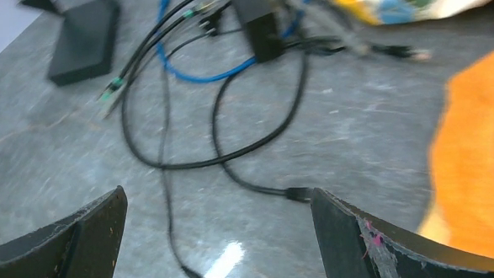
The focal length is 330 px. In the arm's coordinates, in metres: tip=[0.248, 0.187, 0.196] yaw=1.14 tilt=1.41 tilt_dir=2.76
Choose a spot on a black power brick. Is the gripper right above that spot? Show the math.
Black power brick: at (257, 18)
Where the gripper would land: (276, 273)
Gap right in the picture ≈ 0.013 m (measured parallel to the ground, though from here the point appears left of the landing spot)
Gap up in the picture ≈ 0.252 m
Picture right, in the arm's axes = (cos(yaw), sin(yaw)) = (cos(1.14), sin(1.14)) = (0.418, 0.909)
Picture up, in the arm's axes = (-sin(yaw), cos(yaw)) = (-0.909, 0.418)
Move = gap right × picture right + gap up × picture up = 0.013 × (0.418, 0.909) + 0.252 × (-0.909, 0.418) = (-0.224, 0.117) m
New position = tip + move = (0.248, 0.187) + (-0.224, 0.117) = (0.024, 0.304) m
Length of the move = √((-0.224)² + 0.117²) = 0.253 m
Lined up (within 0.02 m)? 0.253 ≥ 0.02, so no
